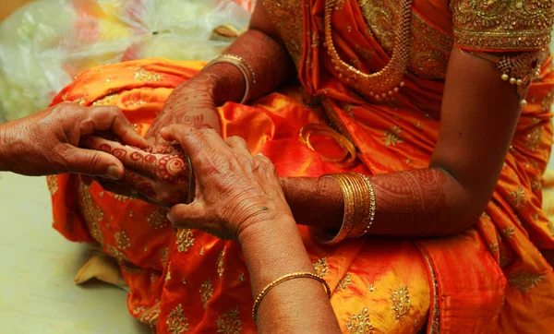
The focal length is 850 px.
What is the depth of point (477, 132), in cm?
82.4
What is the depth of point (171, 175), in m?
0.847
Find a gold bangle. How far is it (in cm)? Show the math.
Position in the image: (285, 280)
Endpoints: (254, 301), (320, 276)
Size in pixels = √((320 − 254)² + (301 − 276)²) = 71 px
Actual size ≈ 6.2 cm
Depth = focal length × actual size / size in pixels = 850 × 6.2 / 71 = 74.2 cm
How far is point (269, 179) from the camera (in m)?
0.820
